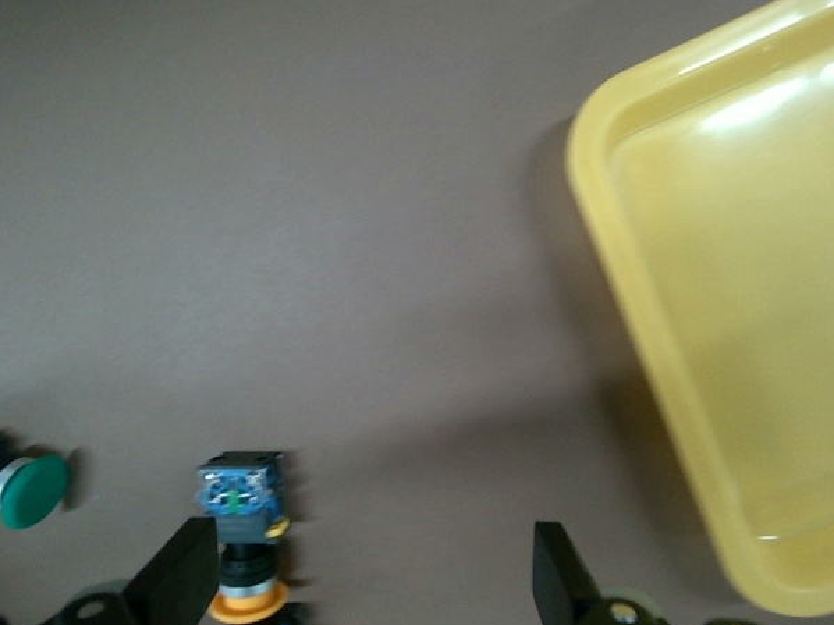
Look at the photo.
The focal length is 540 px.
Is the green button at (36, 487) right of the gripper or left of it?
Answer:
left
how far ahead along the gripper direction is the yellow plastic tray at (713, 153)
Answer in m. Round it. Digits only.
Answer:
0.11
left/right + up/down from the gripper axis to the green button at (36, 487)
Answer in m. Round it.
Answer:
left by 0.18 / down by 0.03
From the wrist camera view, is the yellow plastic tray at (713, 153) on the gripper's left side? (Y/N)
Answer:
N
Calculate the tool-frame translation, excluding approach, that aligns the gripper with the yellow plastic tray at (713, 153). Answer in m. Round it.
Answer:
right by 0.15 / up by 0.14
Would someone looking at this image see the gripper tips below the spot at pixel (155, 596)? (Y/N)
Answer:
N
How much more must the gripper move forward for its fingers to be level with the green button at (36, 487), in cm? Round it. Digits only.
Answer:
11
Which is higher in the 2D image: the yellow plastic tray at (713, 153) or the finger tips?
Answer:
the yellow plastic tray at (713, 153)
